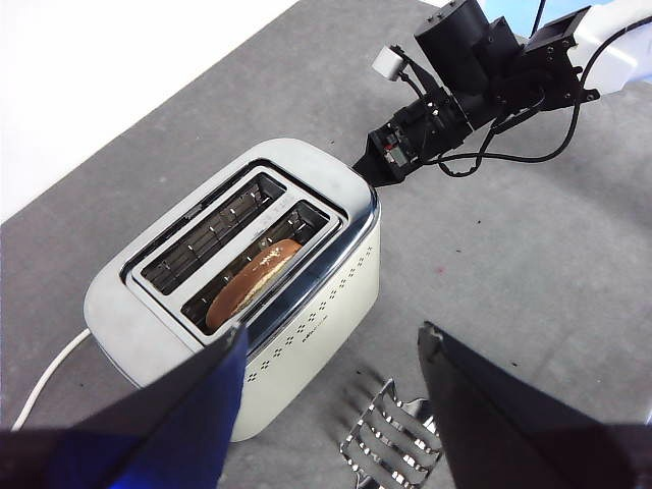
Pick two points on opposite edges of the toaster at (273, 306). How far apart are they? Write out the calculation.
True span ≈ 21.5 cm
Edge pixels: (174, 207), (327, 360)
Span in the image = sqrt((327 - 174)^2 + (360 - 207)^2) = 216 px
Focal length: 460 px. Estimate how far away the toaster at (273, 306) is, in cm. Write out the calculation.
Depth = focal length * true span / span in the image = 460 * 21.5 / 216 = 45.8 cm
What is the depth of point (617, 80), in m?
0.389
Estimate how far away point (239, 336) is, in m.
0.119
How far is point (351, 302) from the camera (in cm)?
45.0
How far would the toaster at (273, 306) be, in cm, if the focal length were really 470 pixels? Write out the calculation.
Depth = focal length * true span / span in the image = 470 * 21.5 / 216 = 46.8 cm
